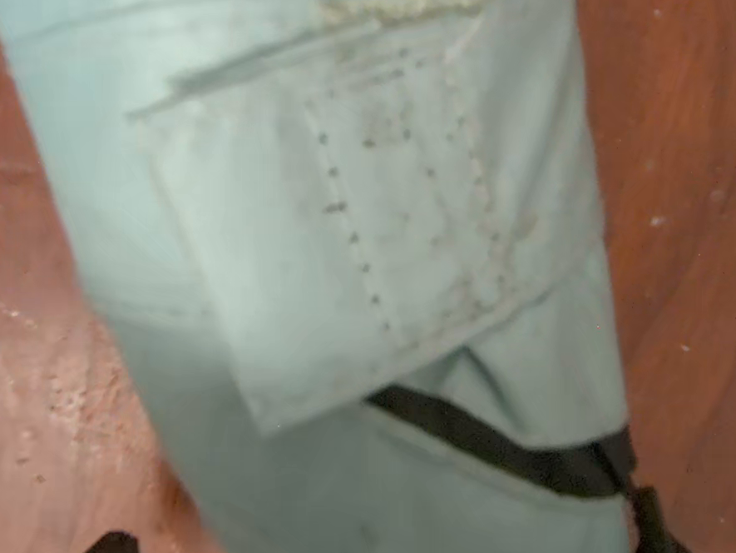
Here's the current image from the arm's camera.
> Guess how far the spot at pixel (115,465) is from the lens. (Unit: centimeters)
Approximately 10.6 cm
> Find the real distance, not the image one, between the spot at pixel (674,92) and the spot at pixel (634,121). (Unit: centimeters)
Approximately 0.8 cm
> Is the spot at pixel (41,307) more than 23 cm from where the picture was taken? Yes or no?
No
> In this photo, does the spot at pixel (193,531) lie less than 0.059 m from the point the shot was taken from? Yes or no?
No
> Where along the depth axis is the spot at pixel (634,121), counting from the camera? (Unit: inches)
Approximately 3.6 in
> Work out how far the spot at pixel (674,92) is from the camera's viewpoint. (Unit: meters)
Approximately 0.090 m
